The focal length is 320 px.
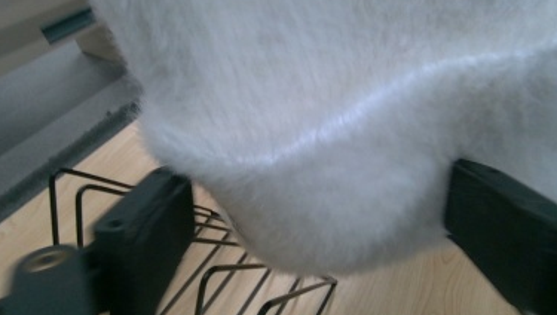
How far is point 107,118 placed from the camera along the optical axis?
4.727ft

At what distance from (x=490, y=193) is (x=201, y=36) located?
0.259ft

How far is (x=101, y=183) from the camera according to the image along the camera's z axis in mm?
424

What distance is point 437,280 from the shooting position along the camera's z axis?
0.315 meters

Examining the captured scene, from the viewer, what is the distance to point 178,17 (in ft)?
0.245

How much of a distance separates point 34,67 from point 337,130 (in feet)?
7.124

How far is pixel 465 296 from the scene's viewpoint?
0.992 feet

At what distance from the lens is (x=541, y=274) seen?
0.204ft

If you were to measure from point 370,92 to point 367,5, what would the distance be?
22 millimetres

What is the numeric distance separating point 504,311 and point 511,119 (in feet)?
0.961

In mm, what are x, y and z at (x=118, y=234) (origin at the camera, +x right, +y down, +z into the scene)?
(-31, 15, 63)

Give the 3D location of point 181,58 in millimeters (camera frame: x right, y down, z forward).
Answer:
(-23, -24, 78)

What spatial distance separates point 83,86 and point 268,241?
1835mm

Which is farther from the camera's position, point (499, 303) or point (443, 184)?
point (499, 303)

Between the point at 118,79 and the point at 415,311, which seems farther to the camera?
the point at 118,79

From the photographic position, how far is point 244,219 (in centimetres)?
9.0

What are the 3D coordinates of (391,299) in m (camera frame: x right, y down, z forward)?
(0.108, 0.136, 0.305)

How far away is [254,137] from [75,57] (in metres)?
2.136

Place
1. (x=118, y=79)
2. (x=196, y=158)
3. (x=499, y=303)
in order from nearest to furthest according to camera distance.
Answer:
1. (x=196, y=158)
2. (x=499, y=303)
3. (x=118, y=79)

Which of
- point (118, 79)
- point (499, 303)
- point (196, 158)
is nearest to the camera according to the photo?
point (196, 158)

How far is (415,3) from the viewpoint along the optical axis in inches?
3.22

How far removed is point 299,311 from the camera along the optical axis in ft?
0.994

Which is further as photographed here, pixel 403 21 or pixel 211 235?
pixel 211 235
